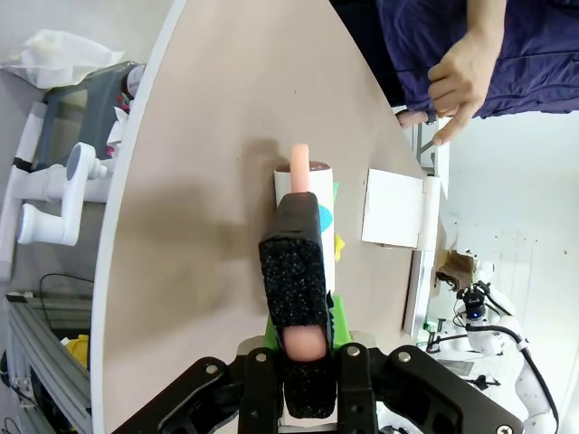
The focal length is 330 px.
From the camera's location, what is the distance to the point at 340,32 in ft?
1.086

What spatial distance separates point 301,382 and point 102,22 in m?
1.117

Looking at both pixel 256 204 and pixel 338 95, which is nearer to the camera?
pixel 256 204

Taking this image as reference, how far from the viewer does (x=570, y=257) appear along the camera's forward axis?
2.730 m

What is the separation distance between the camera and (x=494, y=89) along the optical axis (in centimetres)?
55.4

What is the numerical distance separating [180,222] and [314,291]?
0.107 metres

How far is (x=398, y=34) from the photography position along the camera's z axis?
1.809 ft

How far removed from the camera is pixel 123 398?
0.145 metres

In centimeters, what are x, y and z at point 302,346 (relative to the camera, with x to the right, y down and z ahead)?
(0.2, 3.7, 10.4)

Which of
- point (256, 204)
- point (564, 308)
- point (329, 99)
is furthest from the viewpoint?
point (564, 308)

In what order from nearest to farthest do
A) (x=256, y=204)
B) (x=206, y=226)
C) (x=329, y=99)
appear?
(x=206, y=226) < (x=256, y=204) < (x=329, y=99)

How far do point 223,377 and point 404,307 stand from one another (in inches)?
31.30

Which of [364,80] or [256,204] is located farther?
[364,80]

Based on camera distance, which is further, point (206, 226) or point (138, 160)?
point (206, 226)

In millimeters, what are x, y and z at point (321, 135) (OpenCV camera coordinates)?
(25, -98, 311)

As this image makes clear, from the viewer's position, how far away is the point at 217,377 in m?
0.095

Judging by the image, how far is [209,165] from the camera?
0.190m

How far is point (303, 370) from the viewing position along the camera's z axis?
107mm

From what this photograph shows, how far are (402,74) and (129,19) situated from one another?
868 mm

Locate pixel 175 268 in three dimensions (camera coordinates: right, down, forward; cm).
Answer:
(-6.8, 2.0, 17.6)

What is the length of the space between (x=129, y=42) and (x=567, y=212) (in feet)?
13.511

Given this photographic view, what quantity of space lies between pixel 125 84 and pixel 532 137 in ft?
10.625

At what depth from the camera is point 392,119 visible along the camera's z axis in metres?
0.545
